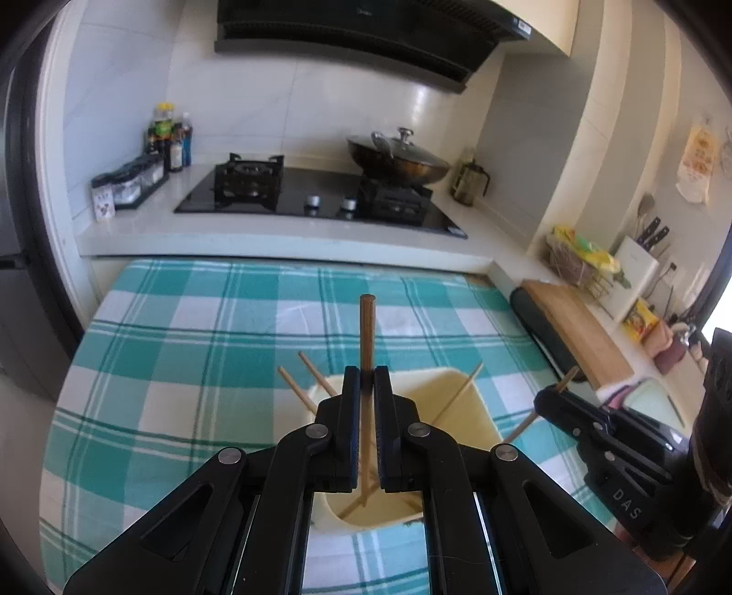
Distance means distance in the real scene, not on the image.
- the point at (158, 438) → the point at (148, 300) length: 25.6 centimeters
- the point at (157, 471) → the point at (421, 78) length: 118.2 centimeters
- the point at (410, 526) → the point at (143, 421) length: 33.6 centimeters
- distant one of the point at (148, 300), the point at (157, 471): the point at (148, 300)
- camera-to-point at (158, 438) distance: 23.8 centimeters
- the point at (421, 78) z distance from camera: 73.9 centimeters
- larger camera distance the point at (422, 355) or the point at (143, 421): the point at (422, 355)
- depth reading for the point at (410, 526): 23.7 centimeters
